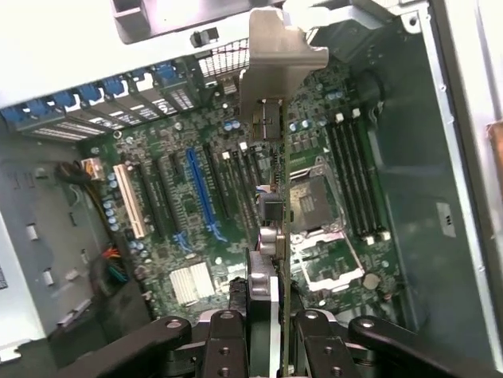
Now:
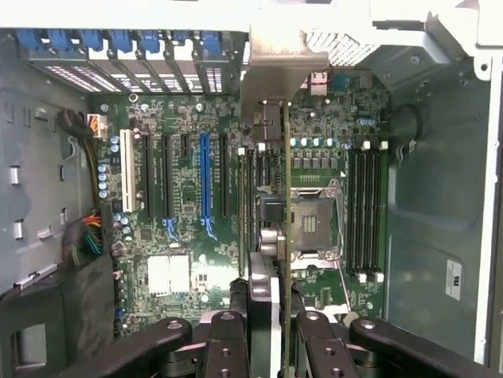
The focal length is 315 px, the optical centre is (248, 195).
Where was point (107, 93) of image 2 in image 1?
[94, 137]
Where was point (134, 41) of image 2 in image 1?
[100, 89]
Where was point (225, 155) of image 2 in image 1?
[213, 163]
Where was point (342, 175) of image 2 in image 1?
[325, 150]
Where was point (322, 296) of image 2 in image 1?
[338, 266]
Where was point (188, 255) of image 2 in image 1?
[205, 262]
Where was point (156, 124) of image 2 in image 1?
[144, 151]
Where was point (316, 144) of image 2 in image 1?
[293, 129]
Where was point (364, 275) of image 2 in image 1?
[370, 238]
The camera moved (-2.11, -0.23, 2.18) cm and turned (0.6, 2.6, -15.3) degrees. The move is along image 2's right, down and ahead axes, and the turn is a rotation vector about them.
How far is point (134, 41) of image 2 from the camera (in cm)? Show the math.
Match in image 1: (100, 89)
Lens distortion: small
With the camera's turn undone = (100, 89) rotated by (-0.6, -2.6, 15.3) degrees = (117, 53)
Disparity in x = 117 - 134 = -17 px
Pixels from centre = 117 - 248 = -131 px
Depth = (focal length * move right - pixels from centre * move ahead) / disparity = (315 * (-2.11) - (-131) * 2.18) / (-17) = (-664.65 - (-285.58)) / (-17) = -379.07 / (-17) = 22.3 cm
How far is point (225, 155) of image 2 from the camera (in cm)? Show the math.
Match in image 1: (213, 163)
Lens distortion: small
With the camera's turn undone = (213, 163) rotated by (-0.6, -2.6, 15.3) degrees = (208, 156)
Disparity in x = 208 - 225 = -17 px
Pixels from centre = 208 - 248 = -40 px
Depth = (focal length * move right - pixels from centre * move ahead) / disparity = (315 * (-2.11) - (-40) * 2.18) / (-17) = (-664.65 - (-87.2)) / (-17) = -577.45 / (-17) = 34.0 cm
